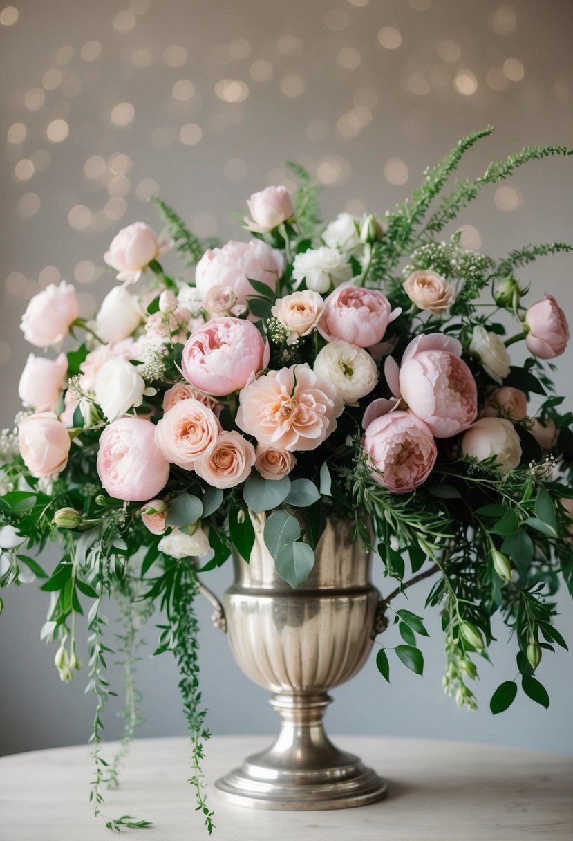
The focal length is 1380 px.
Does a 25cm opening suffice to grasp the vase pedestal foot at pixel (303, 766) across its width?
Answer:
yes
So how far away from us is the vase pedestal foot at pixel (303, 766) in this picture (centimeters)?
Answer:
120.4
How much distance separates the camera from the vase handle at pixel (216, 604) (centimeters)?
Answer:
124.1
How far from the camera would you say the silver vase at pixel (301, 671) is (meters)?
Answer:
1.186
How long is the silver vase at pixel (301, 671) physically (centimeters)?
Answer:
24.8
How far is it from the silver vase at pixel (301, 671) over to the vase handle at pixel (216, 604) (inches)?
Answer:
4.2
